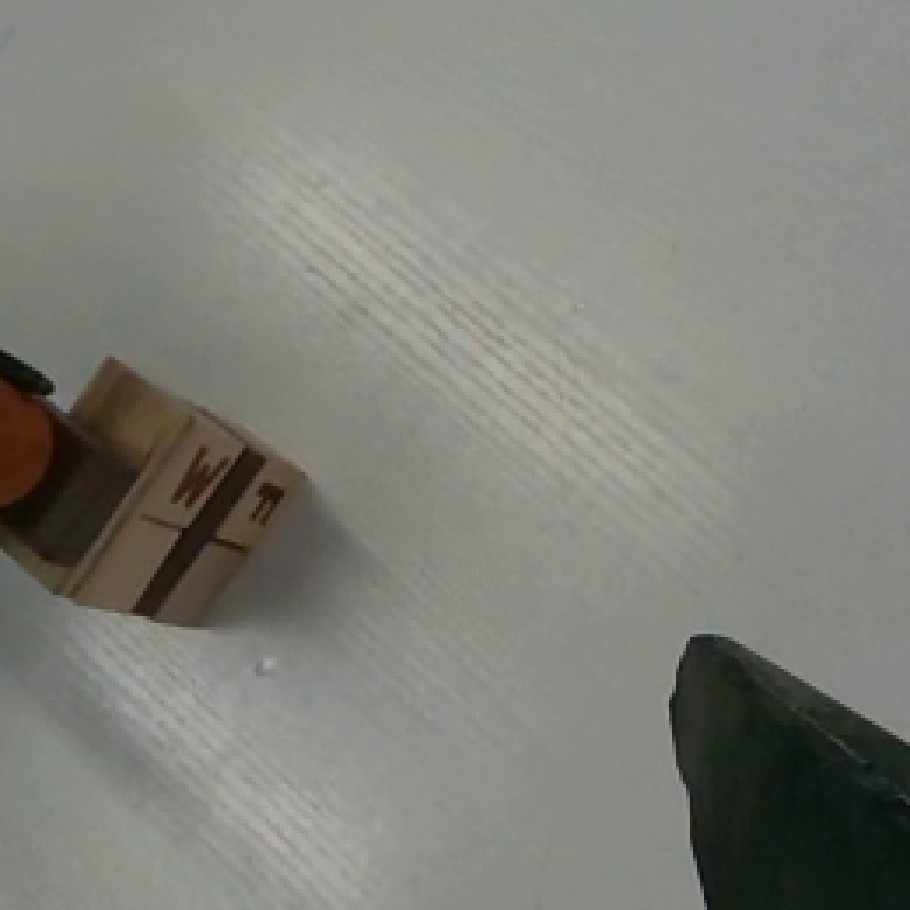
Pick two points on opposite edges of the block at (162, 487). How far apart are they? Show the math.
Physical size ≈ 6.3 cm
Edges: (89, 603), (209, 414)
Size in the image = √((209 - 89)² + (603 - 414)²) = 224 px
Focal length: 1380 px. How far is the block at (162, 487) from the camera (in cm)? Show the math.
Depth = focal length × physical size / size in the image = 1380 × 6.3 / 224 = 38.8 cm
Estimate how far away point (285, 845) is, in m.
0.421
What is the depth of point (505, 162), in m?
0.434
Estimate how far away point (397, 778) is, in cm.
41.3
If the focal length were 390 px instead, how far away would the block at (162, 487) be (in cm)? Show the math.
Depth = focal length × physical size / size in the image = 390 × 6.3 / 224 = 11.0 cm
